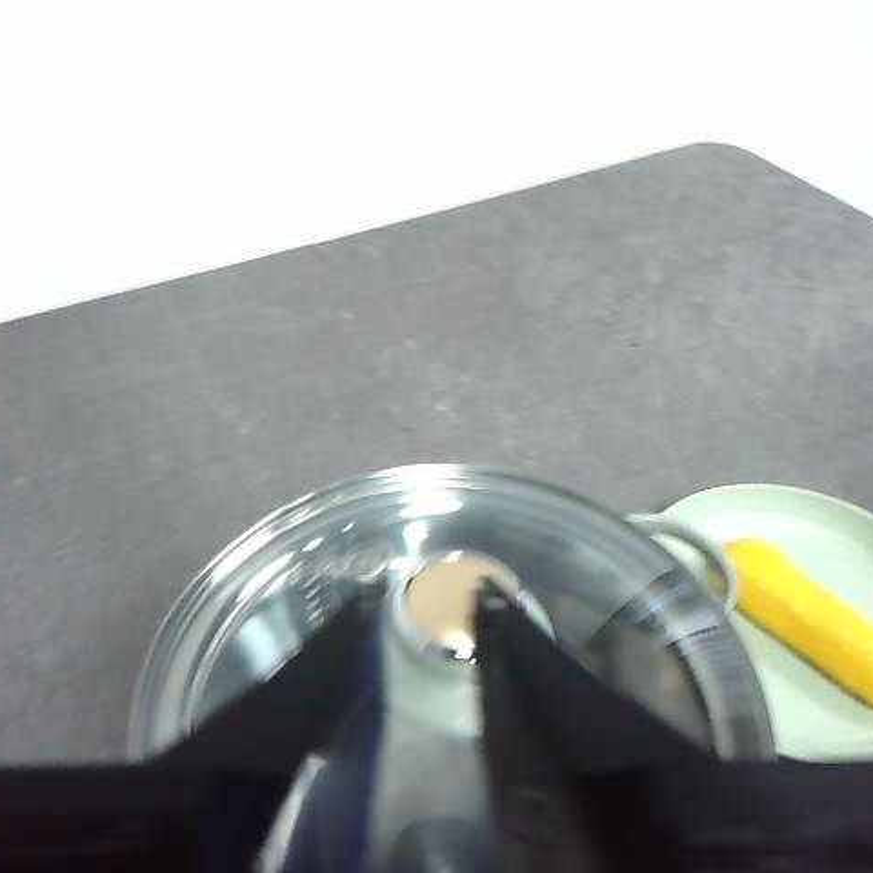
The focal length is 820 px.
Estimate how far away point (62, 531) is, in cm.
56.3
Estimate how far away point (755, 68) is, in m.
0.984
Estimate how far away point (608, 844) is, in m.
0.065
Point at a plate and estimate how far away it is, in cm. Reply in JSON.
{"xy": [872, 562], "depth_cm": 53.5}
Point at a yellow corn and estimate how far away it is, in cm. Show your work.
Pixel: (799, 610)
Edge pixels: (806, 658), (846, 604)
Apparent size = sqrt((846 - 806)^2 + (658 - 604)^2) = 67 px
True size: about 4.0 cm
Depth = focal length * true size / apparent size = 820 * 4.0 / 67 = 49.0 cm
